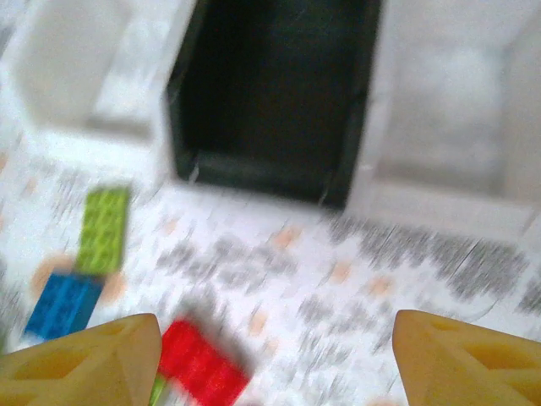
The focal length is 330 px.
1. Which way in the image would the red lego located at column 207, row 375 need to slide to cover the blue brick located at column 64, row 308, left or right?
left
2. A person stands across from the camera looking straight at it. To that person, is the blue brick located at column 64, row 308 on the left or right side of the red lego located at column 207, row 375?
right
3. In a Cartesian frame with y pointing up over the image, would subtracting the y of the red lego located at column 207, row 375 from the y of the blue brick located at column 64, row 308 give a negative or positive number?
positive
